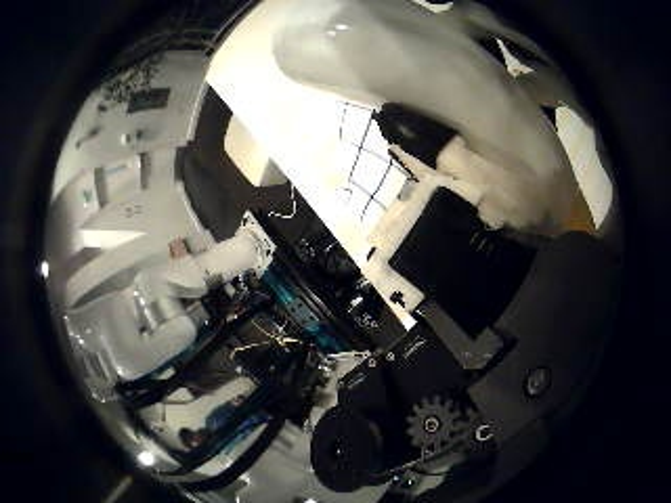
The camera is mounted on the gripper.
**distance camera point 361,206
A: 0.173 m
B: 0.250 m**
B

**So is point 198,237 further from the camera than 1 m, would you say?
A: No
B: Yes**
B

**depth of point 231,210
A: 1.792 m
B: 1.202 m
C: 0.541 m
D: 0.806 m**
A

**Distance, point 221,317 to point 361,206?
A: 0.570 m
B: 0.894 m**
A

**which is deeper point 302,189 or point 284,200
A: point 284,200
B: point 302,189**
A

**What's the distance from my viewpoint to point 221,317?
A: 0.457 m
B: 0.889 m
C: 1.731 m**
A

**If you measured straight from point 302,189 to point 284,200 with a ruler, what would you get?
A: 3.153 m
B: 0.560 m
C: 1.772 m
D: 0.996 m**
D

